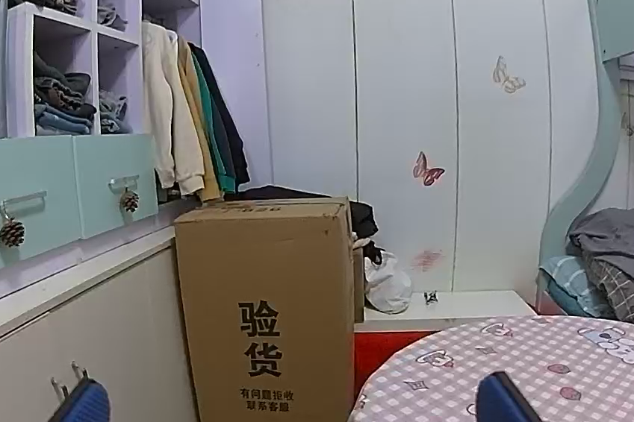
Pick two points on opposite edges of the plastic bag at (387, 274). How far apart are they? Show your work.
Real span ≈ 22.3 cm
Opposite edges: (387, 252), (389, 313)
Apparent span = √((389 − 387)² + (313 − 252)²) = 61 px
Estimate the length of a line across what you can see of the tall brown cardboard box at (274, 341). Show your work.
Real span ≈ 44.7 cm
Opposite edges: (189, 345), (352, 339)
Apparent span = √((352 − 189)² + (345 − 339)²) = 163 px
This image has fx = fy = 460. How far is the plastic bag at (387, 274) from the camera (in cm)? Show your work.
Depth = focal length × real span / apparent span = 460 × 22.3 / 61 = 168.2 cm
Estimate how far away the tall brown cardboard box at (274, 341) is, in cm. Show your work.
Depth = focal length × real span / apparent span = 460 × 44.7 / 163 = 126.1 cm
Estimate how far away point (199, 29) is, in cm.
163.5
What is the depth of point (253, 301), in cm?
117.7
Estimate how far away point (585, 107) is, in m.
1.52
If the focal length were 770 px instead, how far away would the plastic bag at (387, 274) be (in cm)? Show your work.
Depth = focal length × real span / apparent span = 770 × 22.3 / 61 = 281.5 cm
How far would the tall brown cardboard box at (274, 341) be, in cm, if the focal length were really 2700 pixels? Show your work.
Depth = focal length × real span / apparent span = 2700 × 44.7 / 163 = 740.4 cm
